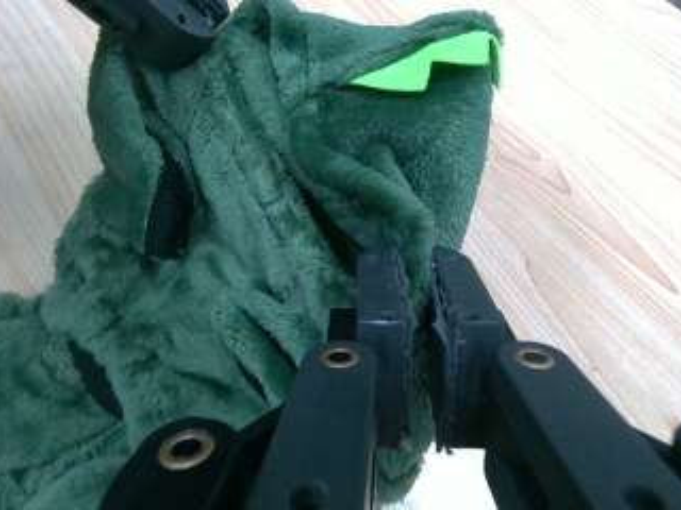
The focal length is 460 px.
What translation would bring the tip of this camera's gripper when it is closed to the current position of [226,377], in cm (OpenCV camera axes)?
(-4.8, 2.8, 2.1)

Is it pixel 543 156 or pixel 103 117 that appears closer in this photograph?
pixel 103 117

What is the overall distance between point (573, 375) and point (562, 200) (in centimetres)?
19.9

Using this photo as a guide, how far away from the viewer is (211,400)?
135 mm

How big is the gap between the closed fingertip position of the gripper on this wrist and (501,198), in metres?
0.148

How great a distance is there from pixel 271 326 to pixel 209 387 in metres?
0.039

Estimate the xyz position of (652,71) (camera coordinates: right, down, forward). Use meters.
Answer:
(0.201, -0.119, 0.282)

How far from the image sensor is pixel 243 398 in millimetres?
128

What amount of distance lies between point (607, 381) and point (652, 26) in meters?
0.258

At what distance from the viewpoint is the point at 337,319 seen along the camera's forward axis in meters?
0.084

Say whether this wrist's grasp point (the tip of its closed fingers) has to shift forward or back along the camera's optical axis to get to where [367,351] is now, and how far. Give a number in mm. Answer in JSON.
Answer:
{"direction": "back", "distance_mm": 42}

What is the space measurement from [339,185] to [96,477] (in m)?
0.130

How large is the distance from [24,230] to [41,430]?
108mm

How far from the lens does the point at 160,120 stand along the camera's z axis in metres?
0.147

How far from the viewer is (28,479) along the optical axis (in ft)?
0.540

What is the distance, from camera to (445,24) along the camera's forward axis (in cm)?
10.7

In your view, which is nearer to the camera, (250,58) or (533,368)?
(533,368)

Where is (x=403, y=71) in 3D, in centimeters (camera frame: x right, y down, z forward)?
(1.5, -4.3, 10.8)

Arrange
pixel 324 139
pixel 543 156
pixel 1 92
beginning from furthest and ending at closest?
pixel 1 92
pixel 543 156
pixel 324 139

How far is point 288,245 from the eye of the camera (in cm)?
11.3

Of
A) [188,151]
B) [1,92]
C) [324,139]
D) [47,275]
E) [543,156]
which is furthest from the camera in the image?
[1,92]

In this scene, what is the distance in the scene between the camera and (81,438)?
0.166 m

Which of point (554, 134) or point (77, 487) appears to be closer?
point (77, 487)

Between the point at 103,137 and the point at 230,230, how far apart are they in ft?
0.178

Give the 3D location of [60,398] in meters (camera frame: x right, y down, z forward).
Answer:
(-0.098, 0.051, 0.170)

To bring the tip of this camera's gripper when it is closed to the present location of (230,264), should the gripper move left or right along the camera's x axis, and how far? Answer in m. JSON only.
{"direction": "left", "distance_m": 0.047}

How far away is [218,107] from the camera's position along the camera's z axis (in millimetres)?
129
